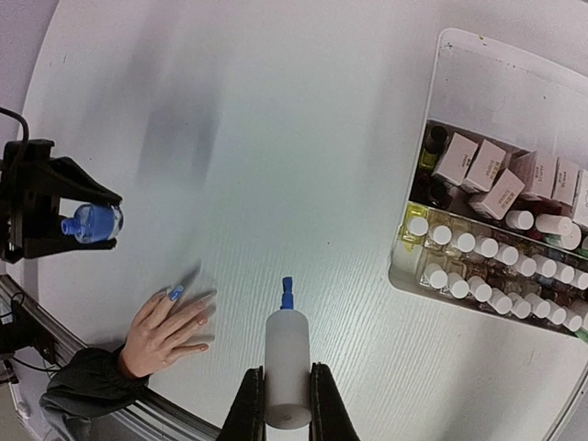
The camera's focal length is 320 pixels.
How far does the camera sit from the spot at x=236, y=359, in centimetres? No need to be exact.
approx. 37 cm
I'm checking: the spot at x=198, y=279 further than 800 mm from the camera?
no
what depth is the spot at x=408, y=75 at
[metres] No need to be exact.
approx. 0.30 m
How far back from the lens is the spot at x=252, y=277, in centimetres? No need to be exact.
approx. 36 cm
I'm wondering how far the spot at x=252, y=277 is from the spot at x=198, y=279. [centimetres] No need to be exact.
approx. 7 cm
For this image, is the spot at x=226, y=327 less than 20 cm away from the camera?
no
